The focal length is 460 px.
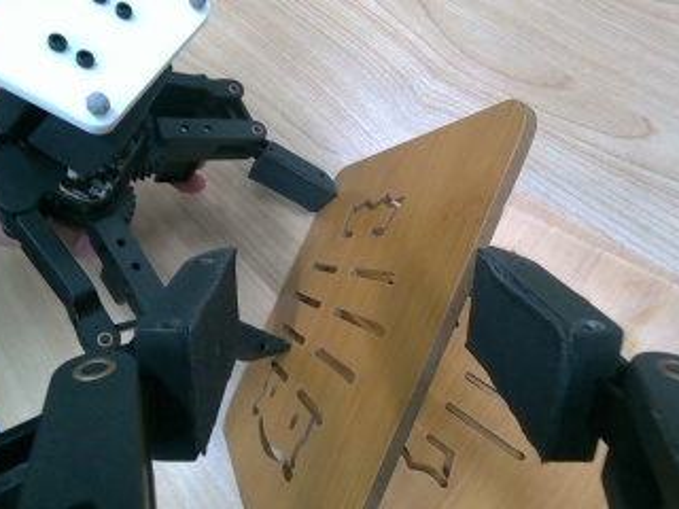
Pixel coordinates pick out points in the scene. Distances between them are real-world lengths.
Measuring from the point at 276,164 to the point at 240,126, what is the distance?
0.02 meters

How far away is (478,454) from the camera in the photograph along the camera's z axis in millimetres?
184

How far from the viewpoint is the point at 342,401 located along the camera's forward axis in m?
0.13

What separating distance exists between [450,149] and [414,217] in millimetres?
23

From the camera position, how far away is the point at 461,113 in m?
0.23

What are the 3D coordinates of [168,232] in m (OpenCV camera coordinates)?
(-0.101, -0.013, 0.267)

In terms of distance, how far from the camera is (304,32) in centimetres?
27.4

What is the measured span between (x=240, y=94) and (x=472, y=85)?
0.375 feet

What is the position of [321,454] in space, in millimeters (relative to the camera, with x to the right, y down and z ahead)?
(-5, 54, 124)

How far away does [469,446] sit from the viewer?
185 millimetres

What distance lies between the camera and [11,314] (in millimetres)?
289

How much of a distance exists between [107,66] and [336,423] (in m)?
0.12

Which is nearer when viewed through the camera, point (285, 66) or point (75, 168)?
point (75, 168)

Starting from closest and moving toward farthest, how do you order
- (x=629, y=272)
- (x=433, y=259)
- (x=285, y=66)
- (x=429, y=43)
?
(x=433, y=259)
(x=629, y=272)
(x=429, y=43)
(x=285, y=66)

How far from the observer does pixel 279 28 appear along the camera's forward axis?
28.1 centimetres

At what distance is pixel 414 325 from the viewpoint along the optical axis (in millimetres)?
107

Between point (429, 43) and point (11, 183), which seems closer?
point (11, 183)

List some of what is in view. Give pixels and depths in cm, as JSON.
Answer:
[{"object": "slotted bamboo panel", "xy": [389, 319], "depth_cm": 12.5}]
